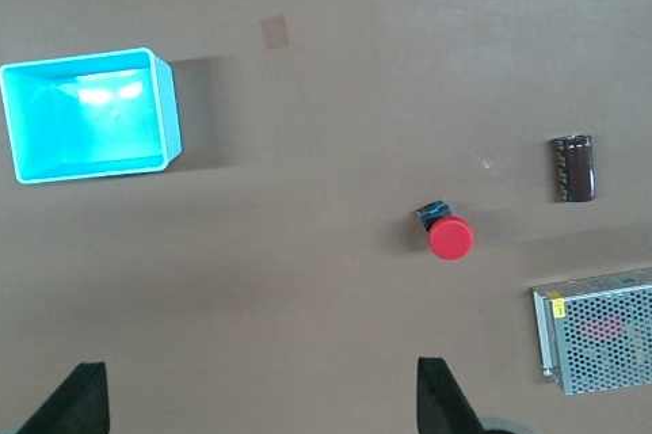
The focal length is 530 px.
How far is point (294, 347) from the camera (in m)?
0.558
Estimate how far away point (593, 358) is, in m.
0.500
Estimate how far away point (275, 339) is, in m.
0.558
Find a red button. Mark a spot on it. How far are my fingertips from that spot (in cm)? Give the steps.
Where the fingertips would meet: at (265, 372), depth ~ 16.4 cm
Red button: at (449, 236), depth ~ 45.6 cm
Forward = object depth - fingertip depth = 45.6 - 16.4 = 29.2 cm
Right of the fingertips ~ 14.1 cm
Down from the fingertips ~ -0.8 cm
Total distance = sqrt(forward**2 + right**2 + down**2) = sqrt(29.2**2 + 14.1**2 + (-0.8)**2) = 32.4 cm
